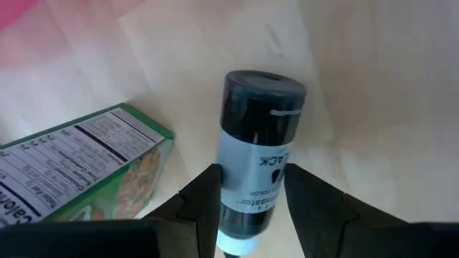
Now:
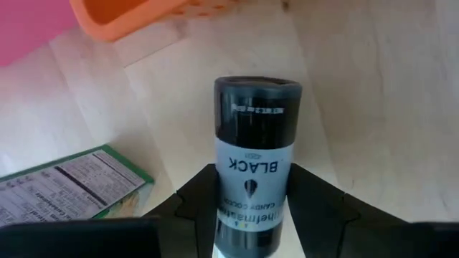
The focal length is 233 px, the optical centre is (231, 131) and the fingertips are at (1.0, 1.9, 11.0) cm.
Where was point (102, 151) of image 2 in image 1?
[120, 109]
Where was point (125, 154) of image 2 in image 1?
[143, 110]
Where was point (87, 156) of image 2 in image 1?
[105, 115]
